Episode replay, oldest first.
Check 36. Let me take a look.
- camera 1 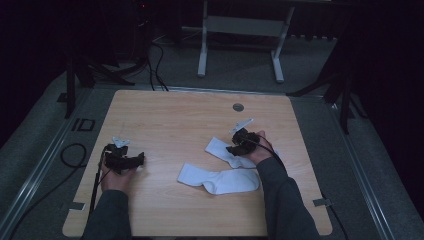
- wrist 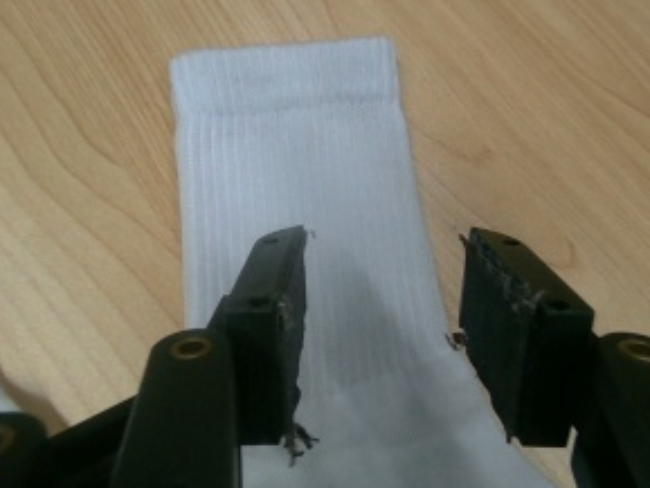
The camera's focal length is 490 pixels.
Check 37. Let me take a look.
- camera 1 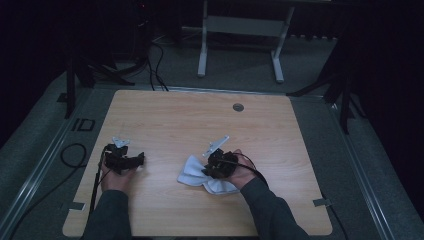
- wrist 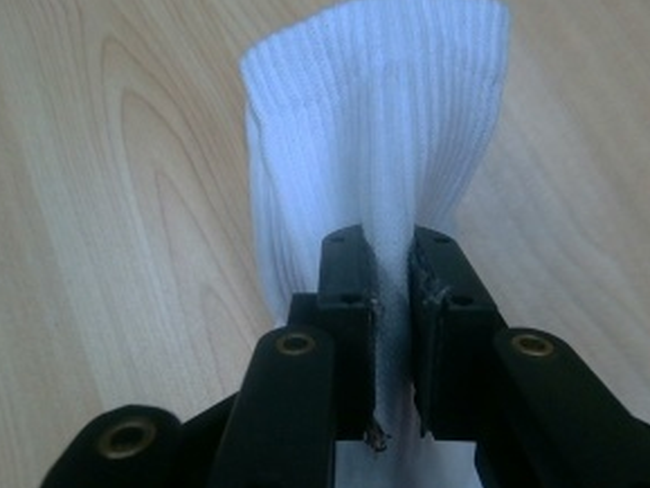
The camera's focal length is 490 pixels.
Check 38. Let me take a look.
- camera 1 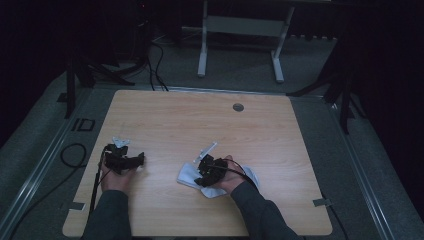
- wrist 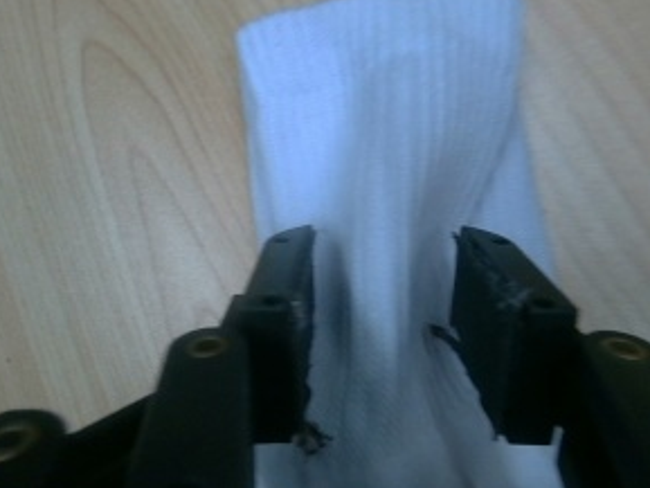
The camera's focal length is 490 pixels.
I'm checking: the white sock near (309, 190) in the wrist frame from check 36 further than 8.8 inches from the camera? No.
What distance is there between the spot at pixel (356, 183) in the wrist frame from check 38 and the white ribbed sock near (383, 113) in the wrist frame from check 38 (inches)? 0.6
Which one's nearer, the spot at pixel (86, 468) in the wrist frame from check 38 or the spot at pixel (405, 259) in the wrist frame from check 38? spot at pixel (86, 468) in the wrist frame from check 38
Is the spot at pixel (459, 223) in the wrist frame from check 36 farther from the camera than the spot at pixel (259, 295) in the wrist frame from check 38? Yes.
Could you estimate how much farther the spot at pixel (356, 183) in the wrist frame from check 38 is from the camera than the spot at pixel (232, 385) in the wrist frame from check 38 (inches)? 1.5
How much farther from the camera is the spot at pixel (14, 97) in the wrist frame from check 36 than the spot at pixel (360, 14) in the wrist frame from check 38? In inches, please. 1.8
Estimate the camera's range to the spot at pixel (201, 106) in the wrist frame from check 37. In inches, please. 7.6
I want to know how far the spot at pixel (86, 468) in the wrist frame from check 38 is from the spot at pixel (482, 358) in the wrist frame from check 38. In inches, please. 2.4
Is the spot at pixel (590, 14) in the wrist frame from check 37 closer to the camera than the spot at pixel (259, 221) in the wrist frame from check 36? No.
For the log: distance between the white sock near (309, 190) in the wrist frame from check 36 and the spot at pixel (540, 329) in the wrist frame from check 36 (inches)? 3.7
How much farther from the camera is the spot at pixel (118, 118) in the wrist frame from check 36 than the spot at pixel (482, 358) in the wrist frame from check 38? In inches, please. 2.8
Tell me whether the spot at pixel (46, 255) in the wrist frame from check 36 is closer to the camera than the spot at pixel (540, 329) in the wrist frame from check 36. No.
